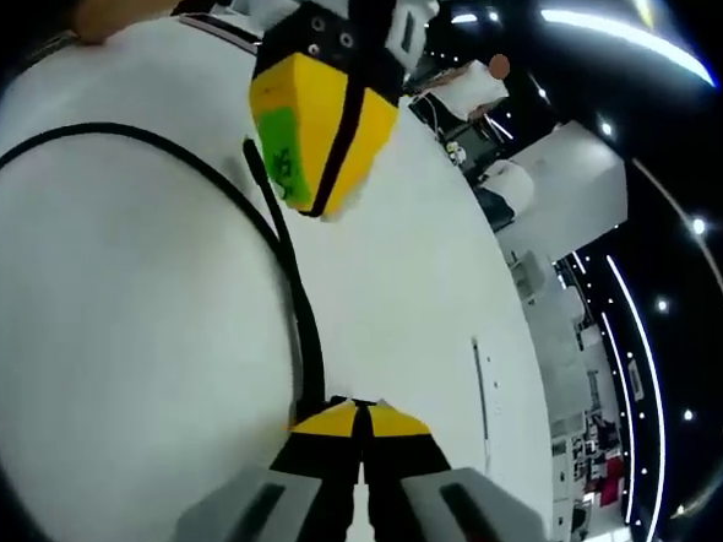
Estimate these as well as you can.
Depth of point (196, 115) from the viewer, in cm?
It's 12.9 centimetres away.
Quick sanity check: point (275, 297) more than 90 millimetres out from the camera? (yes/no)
Yes.
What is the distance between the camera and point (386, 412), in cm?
Roughly 9.0 centimetres from the viewpoint.
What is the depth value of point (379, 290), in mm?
Close to 187 millimetres.
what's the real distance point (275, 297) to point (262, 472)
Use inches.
Close to 3.3 inches.
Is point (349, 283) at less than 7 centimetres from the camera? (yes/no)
No.
